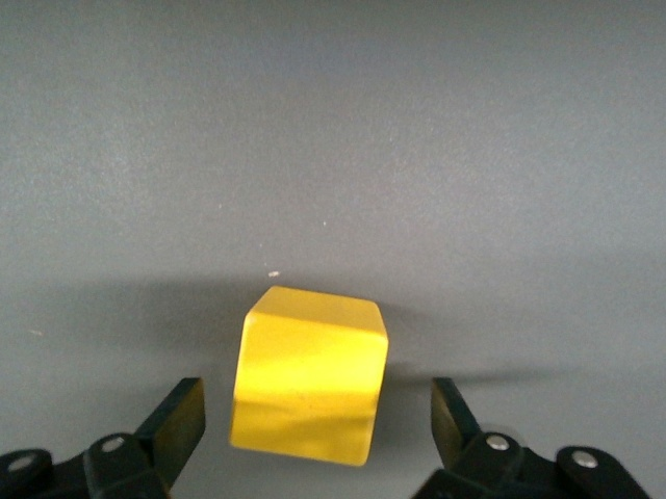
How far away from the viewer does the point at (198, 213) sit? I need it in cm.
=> 18.1
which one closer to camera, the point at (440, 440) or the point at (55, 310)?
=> point at (440, 440)
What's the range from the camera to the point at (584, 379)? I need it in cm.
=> 18.7
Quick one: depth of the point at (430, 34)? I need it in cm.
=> 17.3
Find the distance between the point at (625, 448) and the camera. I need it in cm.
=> 19.0
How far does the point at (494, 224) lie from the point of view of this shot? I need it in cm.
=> 18.0
